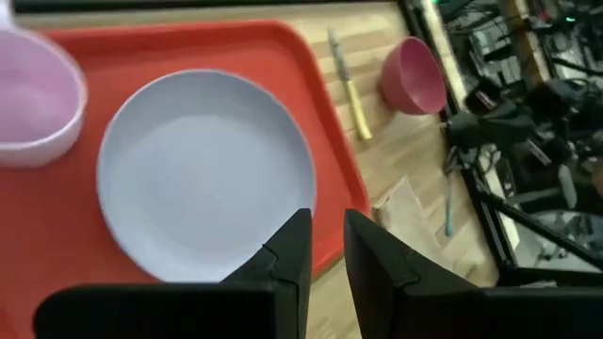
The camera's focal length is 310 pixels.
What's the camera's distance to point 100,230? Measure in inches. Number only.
11.6
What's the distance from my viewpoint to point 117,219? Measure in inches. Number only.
11.1
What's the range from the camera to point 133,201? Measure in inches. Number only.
12.2
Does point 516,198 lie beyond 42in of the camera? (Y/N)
Y
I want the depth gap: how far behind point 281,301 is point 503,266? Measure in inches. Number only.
28.4
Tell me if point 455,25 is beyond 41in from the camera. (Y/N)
Y
